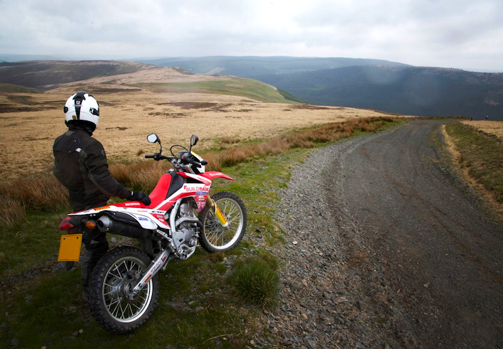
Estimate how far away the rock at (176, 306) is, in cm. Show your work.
Edges: (165, 304), (185, 305)
Real size ≈ 27.9 cm
Apparent size = √((185 - 165)² + (305 - 304)²) = 20 px
Focal length ≈ 270 px
Depth = focal length · real size / apparent size = 270 · 27.9 / 20 = 376.6 cm
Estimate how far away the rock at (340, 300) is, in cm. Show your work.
Edges: (332, 301), (346, 298)
Real size ≈ 23.1 cm
Apparent size = √((346 - 332)² + (301 - 298)²) = 14 px
Depth = focal length · real size / apparent size = 270 · 23.1 / 14 = 445.5 cm
